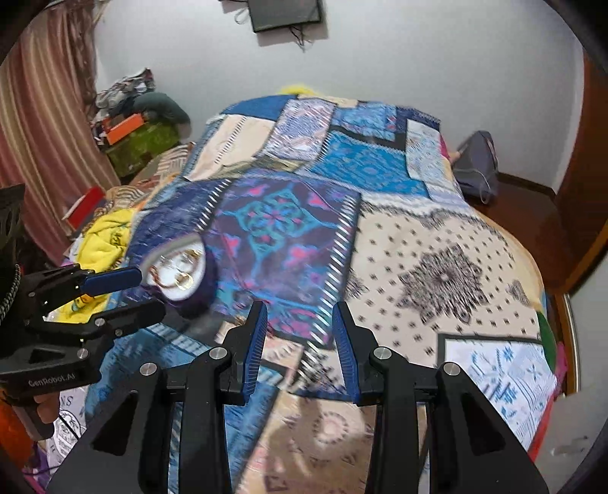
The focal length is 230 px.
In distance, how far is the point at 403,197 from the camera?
14.87 inches

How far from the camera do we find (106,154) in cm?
127.4

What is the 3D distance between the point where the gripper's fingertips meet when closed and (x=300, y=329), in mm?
105

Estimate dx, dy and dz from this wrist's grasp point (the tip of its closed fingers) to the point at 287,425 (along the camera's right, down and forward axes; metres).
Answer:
(-0.008, 0.110, 0.029)

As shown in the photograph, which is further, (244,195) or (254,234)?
(244,195)

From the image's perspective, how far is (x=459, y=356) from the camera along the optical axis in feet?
0.43

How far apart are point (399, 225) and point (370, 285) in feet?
0.29

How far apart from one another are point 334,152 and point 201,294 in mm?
492

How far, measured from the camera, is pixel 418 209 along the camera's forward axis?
12.79 inches

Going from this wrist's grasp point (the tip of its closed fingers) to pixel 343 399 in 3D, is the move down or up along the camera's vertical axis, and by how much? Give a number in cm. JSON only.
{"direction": "down", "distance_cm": 8.2}

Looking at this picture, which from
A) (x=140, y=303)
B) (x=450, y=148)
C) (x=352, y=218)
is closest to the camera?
(x=140, y=303)

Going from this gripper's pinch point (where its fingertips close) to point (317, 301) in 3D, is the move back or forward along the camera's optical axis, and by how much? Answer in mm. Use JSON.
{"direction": "forward", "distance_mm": 115}

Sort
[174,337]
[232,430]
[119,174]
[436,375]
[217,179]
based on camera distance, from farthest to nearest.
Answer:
[119,174] > [217,179] > [174,337] > [232,430] > [436,375]

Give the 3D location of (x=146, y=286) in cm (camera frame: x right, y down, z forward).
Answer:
(-17.5, 4.1, 23.2)

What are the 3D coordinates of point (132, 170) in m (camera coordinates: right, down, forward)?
(-1.231, -0.611, 1.381)

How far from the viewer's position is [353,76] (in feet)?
3.50

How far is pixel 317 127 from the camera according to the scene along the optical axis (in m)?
0.61

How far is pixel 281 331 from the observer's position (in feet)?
0.74

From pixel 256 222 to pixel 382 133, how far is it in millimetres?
508

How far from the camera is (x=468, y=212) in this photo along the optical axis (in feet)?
1.00

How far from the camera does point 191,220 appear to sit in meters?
0.34

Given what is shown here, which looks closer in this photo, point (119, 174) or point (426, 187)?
point (426, 187)

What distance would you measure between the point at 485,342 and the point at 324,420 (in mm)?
147

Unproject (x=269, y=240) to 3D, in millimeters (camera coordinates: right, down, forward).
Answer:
(-32, -14, 288)

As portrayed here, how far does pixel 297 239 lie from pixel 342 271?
6.6 cm

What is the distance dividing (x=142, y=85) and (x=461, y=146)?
2.23m

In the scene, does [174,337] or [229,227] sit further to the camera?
[229,227]
